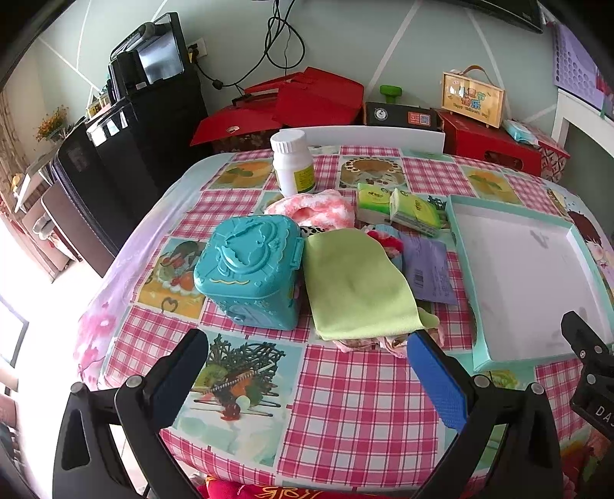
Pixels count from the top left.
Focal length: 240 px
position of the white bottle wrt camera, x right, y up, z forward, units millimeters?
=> (-18, 138, 303)
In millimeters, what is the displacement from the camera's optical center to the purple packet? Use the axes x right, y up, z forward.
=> (126, -5, 217)
